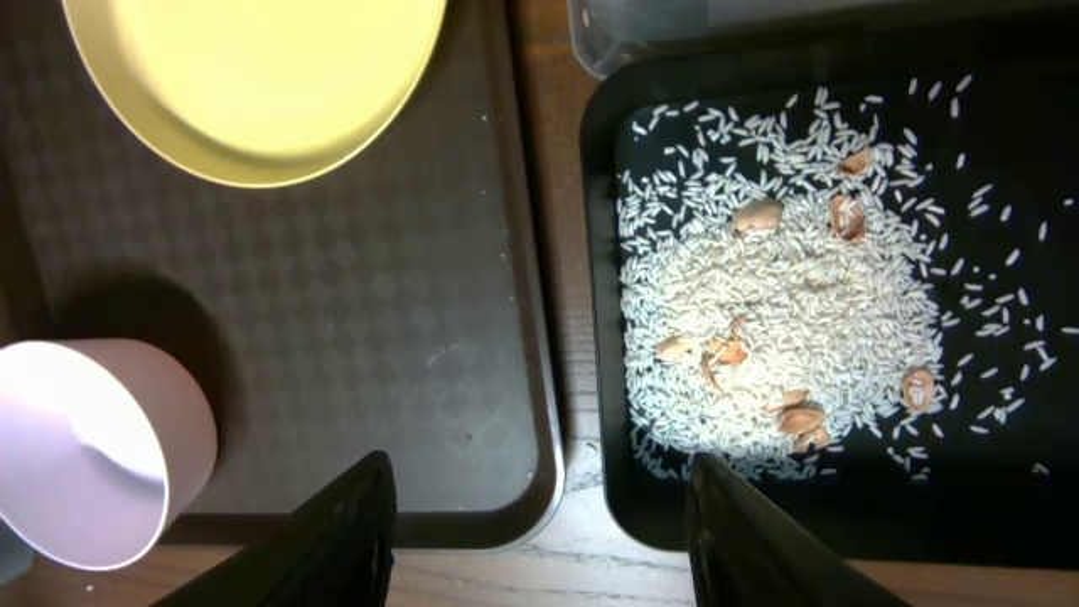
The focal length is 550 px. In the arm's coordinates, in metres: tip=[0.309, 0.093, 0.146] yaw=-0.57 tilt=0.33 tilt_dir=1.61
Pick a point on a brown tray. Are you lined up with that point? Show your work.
Brown tray: pixel (390, 304)
Spot straight below the gripper: (600, 327)
Error right in the image ≈ -0.101 m
Error up in the image ≈ 0.005 m
Image right, in the arm's axes = (cos(yaw), sin(yaw)) = (cos(-0.57), sin(-0.57)) = (0.842, -0.540)
Image up, in the arm's axes = (-sin(yaw), cos(yaw)) = (0.540, 0.842)
Move = error right × image right + error up × image up = -0.101 × (0.842, -0.540) + 0.005 × (0.540, 0.842) = (-0.082, 0.059) m
New position = tip + move = (0.309, 0.093) + (-0.082, 0.059) = (0.227, 0.152) m
Distance to move = √((-0.082)² + 0.059²) = 0.101 m
Lined up (within 0.02 m)? 0.101 ≥ 0.02, so no
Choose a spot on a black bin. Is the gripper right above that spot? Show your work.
Black bin: pixel (1012, 491)
Spot straight below the gripper: (600, 327)
Error right in the image ≈ 0.169 m
Error up in the image ≈ -0.062 m
Image right, in the arm's axes = (cos(yaw), sin(yaw)) = (cos(-0.57), sin(-0.57)) = (0.842, -0.540)
Image up, in the arm's axes = (-sin(yaw), cos(yaw)) = (0.540, 0.842)
Move = error right × image right + error up × image up = 0.169 × (0.842, -0.540) + (-0.062) × (0.540, 0.842) = (0.109, -0.143) m
New position = tip + move = (0.309, 0.093) + (0.109, -0.143) = (0.418, -0.050) m
Distance to move = √(0.109² + (-0.143)²) = 0.180 m
Lined up (within 0.02 m)? 0.180 ≥ 0.02, so no
